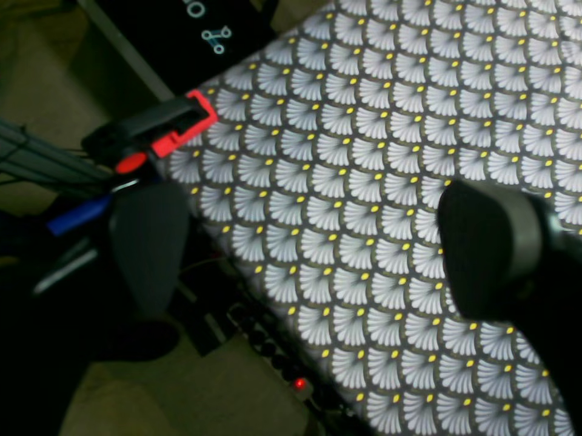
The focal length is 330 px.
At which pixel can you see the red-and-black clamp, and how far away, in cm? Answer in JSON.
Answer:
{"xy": [165, 126], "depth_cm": 25.4}

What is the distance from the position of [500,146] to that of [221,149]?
0.23 metres

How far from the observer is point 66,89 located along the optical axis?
1.12m

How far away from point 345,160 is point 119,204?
0.697 feet

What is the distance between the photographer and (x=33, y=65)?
113.8cm

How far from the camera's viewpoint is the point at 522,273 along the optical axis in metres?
0.06

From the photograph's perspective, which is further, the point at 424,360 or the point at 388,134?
the point at 388,134

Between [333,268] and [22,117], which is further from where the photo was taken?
[22,117]

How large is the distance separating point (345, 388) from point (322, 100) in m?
0.23

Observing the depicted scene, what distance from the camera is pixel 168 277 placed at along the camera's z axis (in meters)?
0.09

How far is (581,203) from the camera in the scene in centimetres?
25.0

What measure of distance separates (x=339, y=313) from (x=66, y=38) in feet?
4.52

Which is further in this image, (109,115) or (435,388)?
(109,115)

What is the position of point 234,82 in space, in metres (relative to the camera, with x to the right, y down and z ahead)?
(-0.045, -0.112, 0.276)

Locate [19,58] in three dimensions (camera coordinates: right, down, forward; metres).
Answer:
(-0.884, -0.524, 1.142)

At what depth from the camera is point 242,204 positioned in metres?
0.26

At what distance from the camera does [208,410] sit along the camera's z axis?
996mm

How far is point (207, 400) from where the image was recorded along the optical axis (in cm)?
100.2
